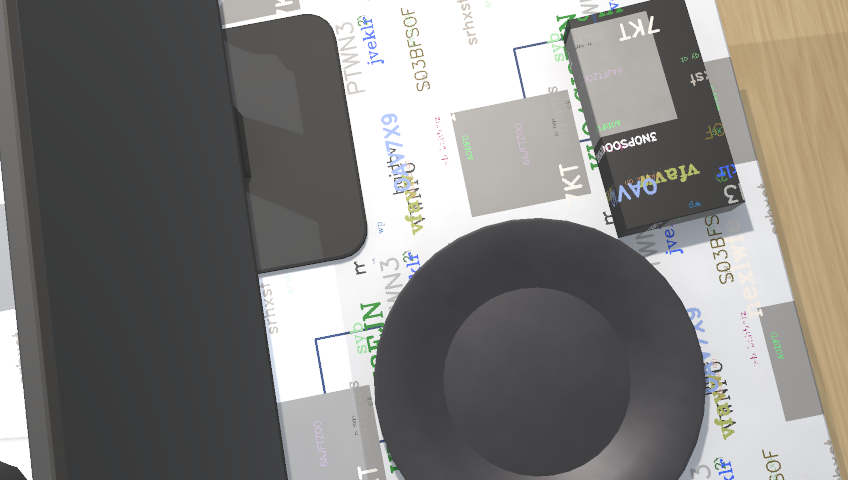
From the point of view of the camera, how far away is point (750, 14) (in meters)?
1.539

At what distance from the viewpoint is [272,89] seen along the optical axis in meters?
0.779

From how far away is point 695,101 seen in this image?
729 mm

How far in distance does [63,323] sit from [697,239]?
0.559 m

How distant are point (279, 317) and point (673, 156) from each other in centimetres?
35.1

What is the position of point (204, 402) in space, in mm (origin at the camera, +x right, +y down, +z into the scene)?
(-117, 87, 480)

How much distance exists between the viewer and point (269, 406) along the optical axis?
0.634 m

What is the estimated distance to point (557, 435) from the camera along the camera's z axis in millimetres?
729

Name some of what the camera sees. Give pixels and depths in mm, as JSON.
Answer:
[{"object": "plate", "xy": [539, 361], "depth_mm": 739}, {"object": "monitor", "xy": [163, 225], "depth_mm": 464}]

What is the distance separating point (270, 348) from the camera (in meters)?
0.755

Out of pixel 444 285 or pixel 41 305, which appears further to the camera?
pixel 444 285

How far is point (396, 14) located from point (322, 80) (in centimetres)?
9.0

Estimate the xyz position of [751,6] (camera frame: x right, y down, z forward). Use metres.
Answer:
(0.562, -0.400, 1.541)

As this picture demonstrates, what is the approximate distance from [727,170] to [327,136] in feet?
1.087

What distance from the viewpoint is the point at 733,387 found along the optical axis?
73.2 centimetres

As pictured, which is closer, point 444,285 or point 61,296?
point 61,296

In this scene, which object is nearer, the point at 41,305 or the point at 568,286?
the point at 41,305

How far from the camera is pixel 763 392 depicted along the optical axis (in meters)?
0.731
